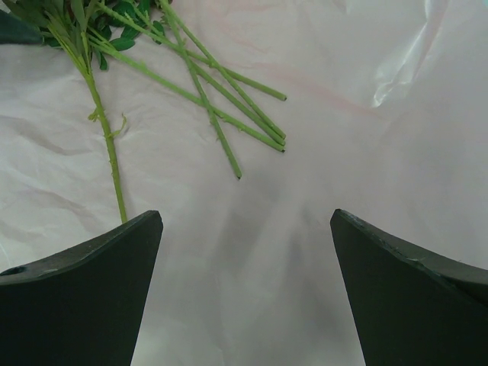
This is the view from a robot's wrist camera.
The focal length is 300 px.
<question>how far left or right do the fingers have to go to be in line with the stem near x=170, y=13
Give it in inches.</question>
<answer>3.5 inches to the left or so.</answer>
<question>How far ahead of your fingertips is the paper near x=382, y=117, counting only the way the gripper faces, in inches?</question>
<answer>5.0 inches from the fingertips.</answer>
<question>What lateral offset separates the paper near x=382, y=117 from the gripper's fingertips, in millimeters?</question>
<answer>119 millimeters to the right.</answer>
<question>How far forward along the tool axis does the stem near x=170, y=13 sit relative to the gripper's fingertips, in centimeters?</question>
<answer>28.9 centimeters along the approach axis.</answer>
